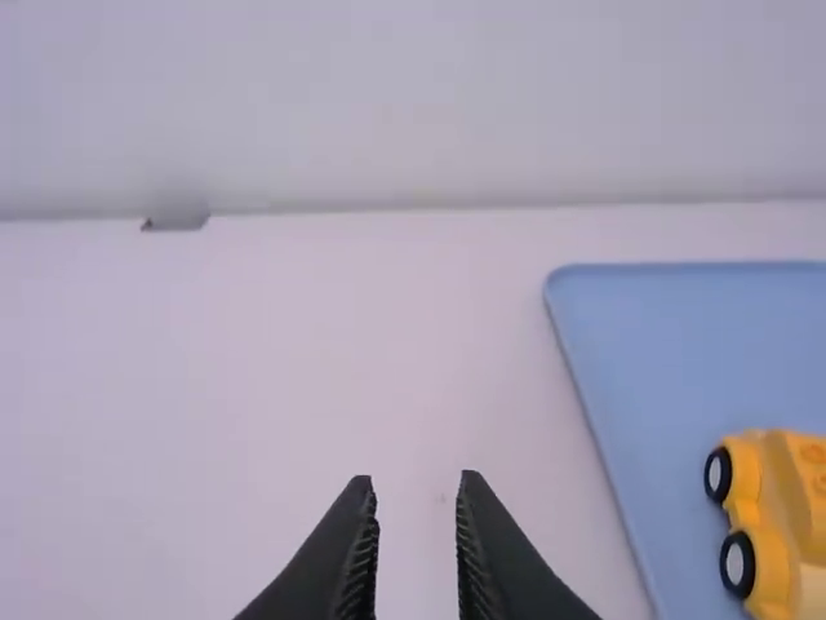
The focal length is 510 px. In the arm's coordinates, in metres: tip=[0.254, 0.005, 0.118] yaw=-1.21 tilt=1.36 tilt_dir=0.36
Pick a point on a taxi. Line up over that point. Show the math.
Taxi: pixel (777, 518)
Where the gripper would land: below the image
Gap right in the image ≈ 0.155 m
Gap up in the image ≈ 0.065 m
Image right, in the arm's axes = (cos(yaw), sin(yaw)) = (cos(-1.21), sin(-1.21)) = (0.353, -0.936)
Image up, in the arm's axes = (-sin(yaw), cos(yaw)) = (0.936, 0.353)
Move = gap right · image right + gap up · image up = 0.155 · (0.353, -0.936) + 0.065 · (0.936, 0.353) = (0.116, -0.122) m
Goal = tip + move = (0.254, 0.005) + (0.116, -0.122) = (0.370, -0.117) m
Length of the move = √(0.116² + (-0.122)²) = 0.168 m
Lined up to begin with (within 0.02 m)? 0.168 ≥ 0.02, so no
